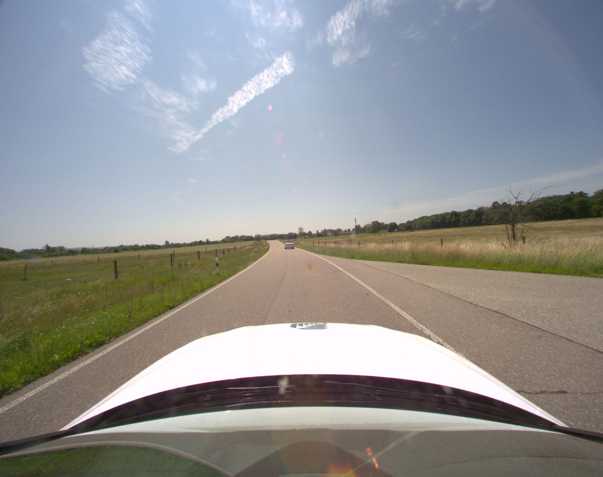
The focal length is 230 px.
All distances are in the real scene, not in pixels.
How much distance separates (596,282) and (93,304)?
1433 cm

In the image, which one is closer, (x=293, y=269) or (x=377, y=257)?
(x=293, y=269)

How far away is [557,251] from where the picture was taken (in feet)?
28.6

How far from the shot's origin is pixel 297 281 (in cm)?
836

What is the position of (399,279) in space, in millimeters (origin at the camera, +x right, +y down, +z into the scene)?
(3374, 1493, 8086)

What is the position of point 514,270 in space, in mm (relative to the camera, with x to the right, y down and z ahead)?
(8014, 1277, 8649)

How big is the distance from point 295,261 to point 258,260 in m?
5.37

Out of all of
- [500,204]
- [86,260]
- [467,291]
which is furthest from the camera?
[86,260]

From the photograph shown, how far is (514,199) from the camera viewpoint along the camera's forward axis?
10.9 meters

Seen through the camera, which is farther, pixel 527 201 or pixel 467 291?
pixel 527 201

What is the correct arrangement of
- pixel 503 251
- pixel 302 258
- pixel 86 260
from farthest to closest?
pixel 86 260 → pixel 302 258 → pixel 503 251

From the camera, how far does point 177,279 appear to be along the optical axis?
10.0m

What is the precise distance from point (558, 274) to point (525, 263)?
1302 mm

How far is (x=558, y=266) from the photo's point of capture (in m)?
8.10

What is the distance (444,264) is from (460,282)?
14.3 feet

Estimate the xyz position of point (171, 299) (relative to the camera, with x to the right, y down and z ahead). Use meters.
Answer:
(-4.18, 1.90, 7.01)

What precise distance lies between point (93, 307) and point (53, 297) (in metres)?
4.35

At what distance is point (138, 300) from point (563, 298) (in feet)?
35.4

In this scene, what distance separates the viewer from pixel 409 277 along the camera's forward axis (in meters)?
8.45

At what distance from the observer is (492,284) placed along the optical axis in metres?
6.74

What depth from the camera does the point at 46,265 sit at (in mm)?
44346

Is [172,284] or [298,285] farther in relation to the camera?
[172,284]

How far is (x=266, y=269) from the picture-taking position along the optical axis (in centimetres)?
1298
